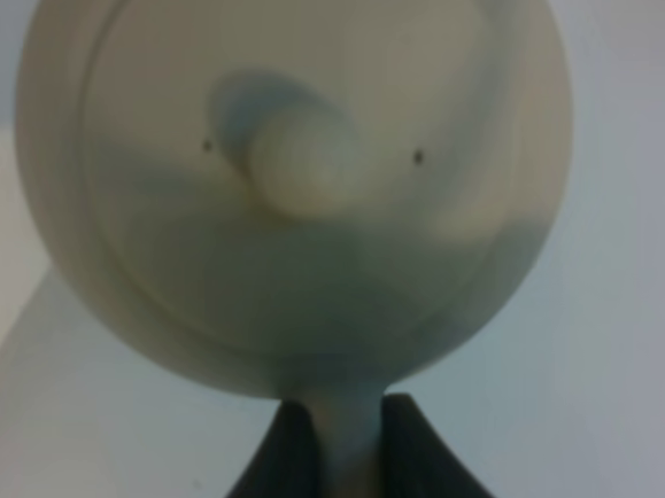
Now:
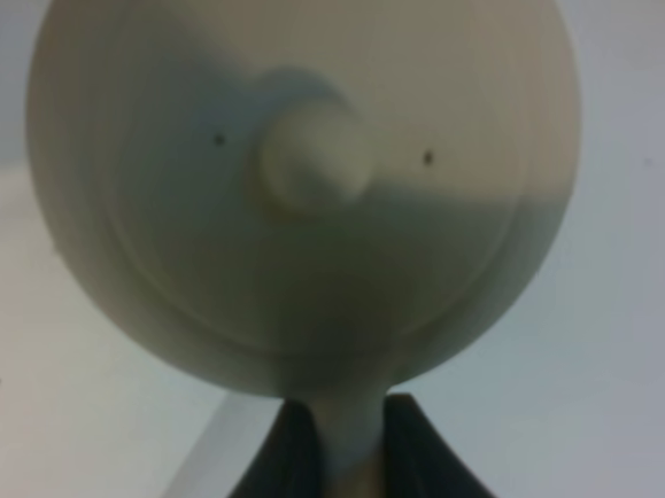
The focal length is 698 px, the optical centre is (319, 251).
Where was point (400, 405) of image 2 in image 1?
on the gripper
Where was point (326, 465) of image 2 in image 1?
on the gripper
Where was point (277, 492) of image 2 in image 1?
on the gripper
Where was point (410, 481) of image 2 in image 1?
on the gripper
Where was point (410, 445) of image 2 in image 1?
on the gripper
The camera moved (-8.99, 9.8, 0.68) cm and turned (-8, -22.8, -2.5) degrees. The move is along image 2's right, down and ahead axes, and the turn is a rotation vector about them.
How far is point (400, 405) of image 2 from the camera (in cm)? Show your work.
Match in image 1: it moves with the camera, so can't triangulate
Estimated depth: about 10.9 cm
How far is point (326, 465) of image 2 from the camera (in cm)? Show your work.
Match in image 1: it moves with the camera, so can't triangulate
Estimated depth: about 10.9 cm
